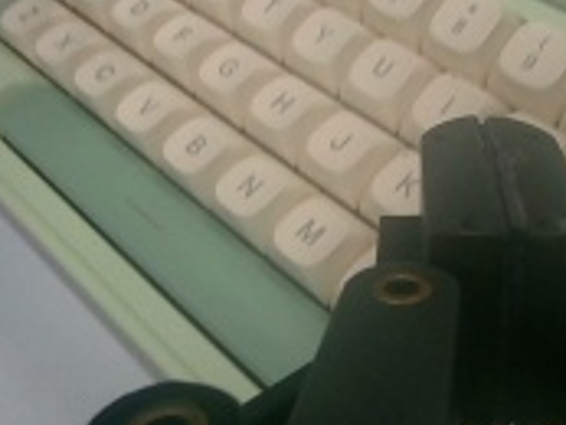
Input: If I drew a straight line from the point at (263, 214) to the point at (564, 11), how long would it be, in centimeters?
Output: Approximately 7.9 centimeters.
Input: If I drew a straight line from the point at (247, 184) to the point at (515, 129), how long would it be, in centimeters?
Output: Approximately 6.4 centimeters.
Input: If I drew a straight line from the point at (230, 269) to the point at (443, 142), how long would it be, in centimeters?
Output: Approximately 6.0 centimeters.
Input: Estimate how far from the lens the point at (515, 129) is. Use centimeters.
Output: That's 10.7 centimeters.
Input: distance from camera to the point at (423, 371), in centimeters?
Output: Somewhere near 6.2 centimeters.
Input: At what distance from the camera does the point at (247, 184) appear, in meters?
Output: Depth: 0.154 meters.
